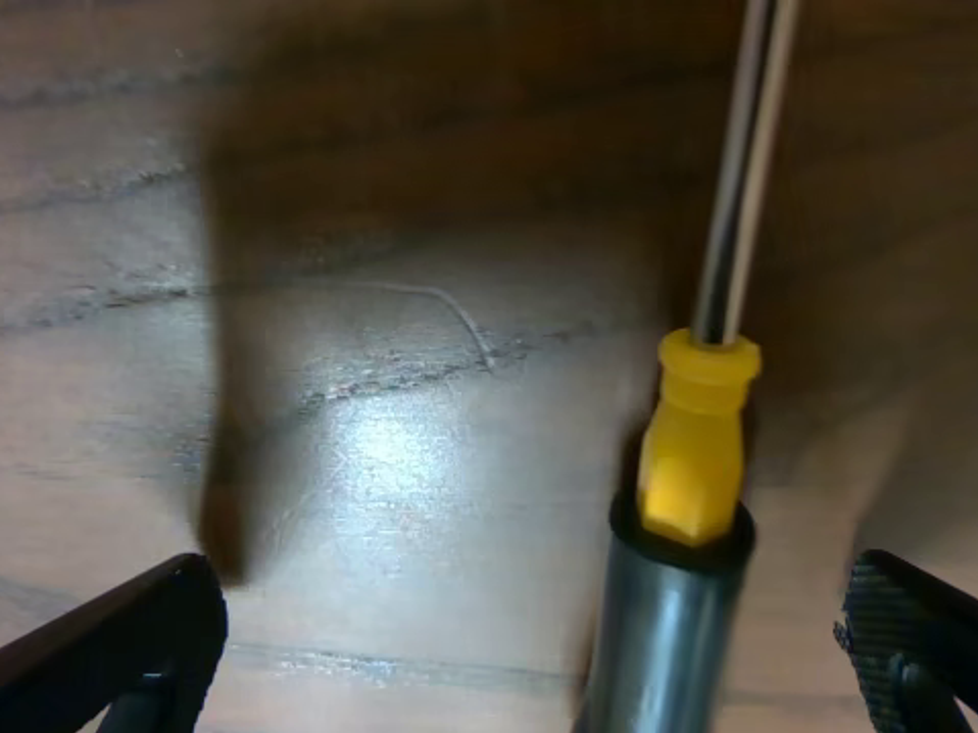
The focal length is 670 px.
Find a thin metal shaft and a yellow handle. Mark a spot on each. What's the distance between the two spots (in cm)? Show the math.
Thin metal shaft: at (719, 292), depth: about 7.3 cm
Yellow handle: at (693, 452), depth: about 7.2 cm
Gap in the image plane: about 1.8 cm
Depth gap = 7.3 - 7.2 = 0.1 cm
Straight-line distance = sqrt(gap in the image plane^2 + depth gap^2) = sqrt(1.8^2 + 0.1^2) = 1.8 cm
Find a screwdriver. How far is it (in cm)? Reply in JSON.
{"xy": [678, 517], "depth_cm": 7.5}
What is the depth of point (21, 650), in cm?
6.5
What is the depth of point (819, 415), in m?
0.085
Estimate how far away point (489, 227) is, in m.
0.074
